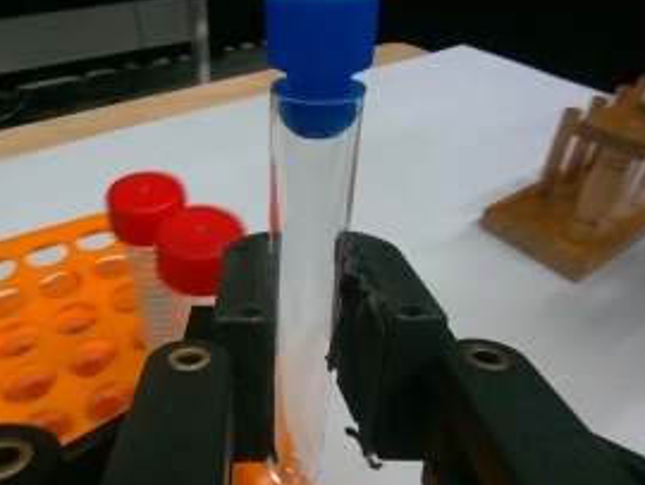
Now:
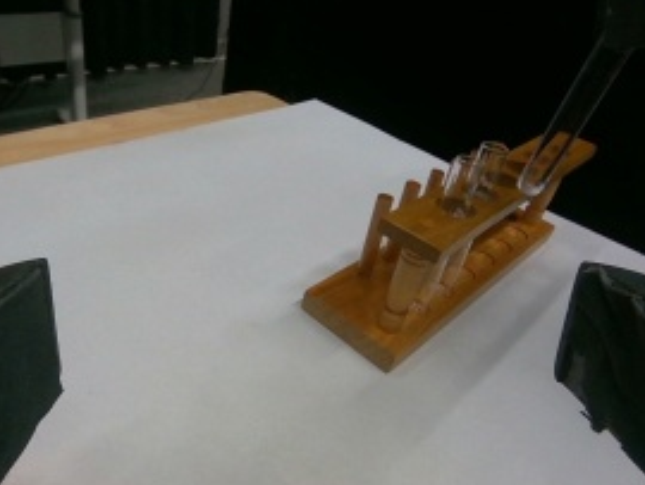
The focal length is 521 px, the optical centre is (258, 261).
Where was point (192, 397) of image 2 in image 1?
hidden
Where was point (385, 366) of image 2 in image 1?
[574, 276]
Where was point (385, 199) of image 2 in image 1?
[573, 112]
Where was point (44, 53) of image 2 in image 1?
[171, 35]
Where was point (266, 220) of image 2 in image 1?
[431, 153]
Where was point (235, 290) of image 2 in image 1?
[411, 211]
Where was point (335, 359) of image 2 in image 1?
[520, 270]
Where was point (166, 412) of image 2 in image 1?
hidden
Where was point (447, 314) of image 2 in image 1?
[638, 230]
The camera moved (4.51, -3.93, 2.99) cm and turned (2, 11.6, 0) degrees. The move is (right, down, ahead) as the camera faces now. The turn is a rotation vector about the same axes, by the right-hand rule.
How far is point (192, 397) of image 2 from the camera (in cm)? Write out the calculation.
Same point in image 1: hidden, so can't triangulate
Depth ≈ 25.9 cm
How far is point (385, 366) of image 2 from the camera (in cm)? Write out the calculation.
Same point in image 1: (574, 276)
Lens distortion: small
With the camera's turn undone = (574, 276) rotated by (-2, -11.6, 0) degrees = (444, 292)
Disparity in y = 292 - 366 = -74 px
Pixels from centre = 292 - 261 = 31 px
Depth = (focal length * move down - pixels from centre * move ahead) / disparity = (521 * (-3.93) - 31 * 2.99) / (-74) = (-2047.53 - 92.69) / (-74) = -2140.22 / (-74) = 28.9 cm
